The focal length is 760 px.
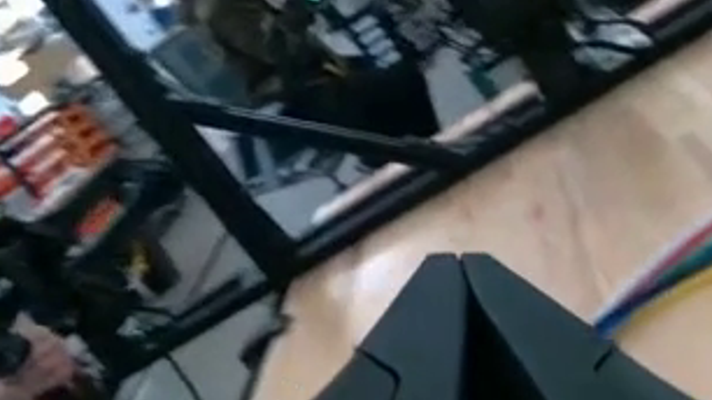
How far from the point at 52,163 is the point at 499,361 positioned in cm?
500.3

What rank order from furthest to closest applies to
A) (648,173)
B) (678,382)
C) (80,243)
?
(80,243) > (648,173) > (678,382)

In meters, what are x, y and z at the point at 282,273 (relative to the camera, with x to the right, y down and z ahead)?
(-0.079, 0.078, 0.834)

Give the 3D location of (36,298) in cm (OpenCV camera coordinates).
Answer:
(-34.5, 10.6, 83.6)

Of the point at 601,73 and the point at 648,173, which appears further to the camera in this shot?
the point at 601,73

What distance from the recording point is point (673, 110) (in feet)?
2.00

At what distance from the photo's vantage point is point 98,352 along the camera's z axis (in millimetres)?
904

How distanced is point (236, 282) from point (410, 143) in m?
0.27

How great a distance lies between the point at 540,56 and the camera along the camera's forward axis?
717 mm

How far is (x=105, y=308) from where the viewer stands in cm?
89.9

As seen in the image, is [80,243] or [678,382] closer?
[678,382]

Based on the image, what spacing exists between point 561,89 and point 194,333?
1.598 feet

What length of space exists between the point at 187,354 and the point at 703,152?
585 millimetres

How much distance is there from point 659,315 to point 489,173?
1.126ft

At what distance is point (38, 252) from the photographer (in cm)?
85.5

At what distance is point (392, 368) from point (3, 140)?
5.00 m

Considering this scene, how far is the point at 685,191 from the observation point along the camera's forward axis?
0.50m

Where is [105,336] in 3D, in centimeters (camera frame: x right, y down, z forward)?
(-29.1, 15.8, 90.5)

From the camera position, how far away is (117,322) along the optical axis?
911mm

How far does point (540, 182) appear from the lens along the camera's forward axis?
0.65m

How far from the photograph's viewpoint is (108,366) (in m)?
0.91

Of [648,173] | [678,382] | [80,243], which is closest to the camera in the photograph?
[678,382]
